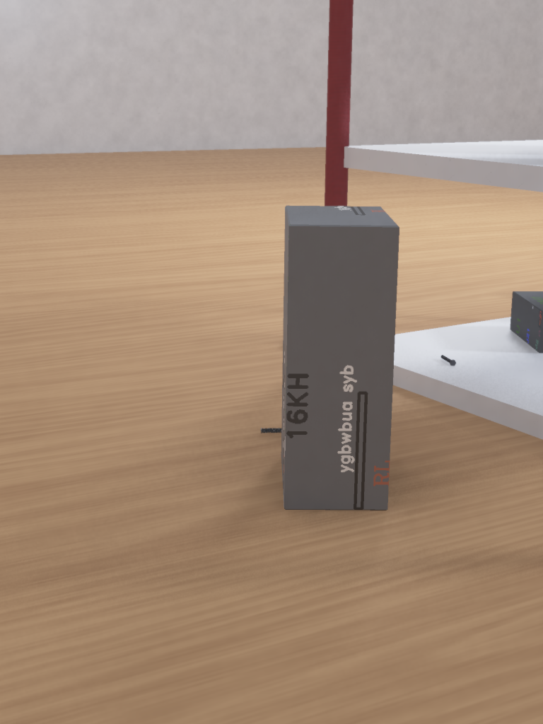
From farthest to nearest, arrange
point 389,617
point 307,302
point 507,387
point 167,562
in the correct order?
point 507,387
point 307,302
point 167,562
point 389,617

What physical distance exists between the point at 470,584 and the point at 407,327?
58.5cm

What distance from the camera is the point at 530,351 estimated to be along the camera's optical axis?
0.960 m

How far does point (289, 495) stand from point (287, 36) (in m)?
3.319

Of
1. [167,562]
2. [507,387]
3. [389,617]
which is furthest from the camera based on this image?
[507,387]

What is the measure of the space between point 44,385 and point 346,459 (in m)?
0.346

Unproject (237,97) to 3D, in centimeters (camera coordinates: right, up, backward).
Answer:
(-11.5, 89.1, -370.2)

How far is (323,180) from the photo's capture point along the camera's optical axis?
8.756 ft

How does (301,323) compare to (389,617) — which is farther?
(301,323)

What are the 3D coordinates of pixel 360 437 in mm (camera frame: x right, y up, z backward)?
(51, -44, -636)

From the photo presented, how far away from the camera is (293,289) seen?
0.614 metres

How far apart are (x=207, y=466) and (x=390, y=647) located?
25.0cm

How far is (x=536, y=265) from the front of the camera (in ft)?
4.928

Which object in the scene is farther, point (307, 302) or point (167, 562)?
point (307, 302)

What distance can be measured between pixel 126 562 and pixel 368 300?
0.638 ft

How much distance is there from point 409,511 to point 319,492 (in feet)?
0.178

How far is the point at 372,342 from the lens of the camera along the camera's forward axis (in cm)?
62.2

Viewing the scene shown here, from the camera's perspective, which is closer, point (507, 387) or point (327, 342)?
point (327, 342)

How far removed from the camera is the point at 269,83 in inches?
147.62

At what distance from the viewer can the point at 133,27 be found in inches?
136.48

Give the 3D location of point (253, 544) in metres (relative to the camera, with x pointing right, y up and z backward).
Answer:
(-0.010, -0.099, -0.599)

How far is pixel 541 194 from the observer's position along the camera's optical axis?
2.412m

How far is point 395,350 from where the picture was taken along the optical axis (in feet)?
3.138
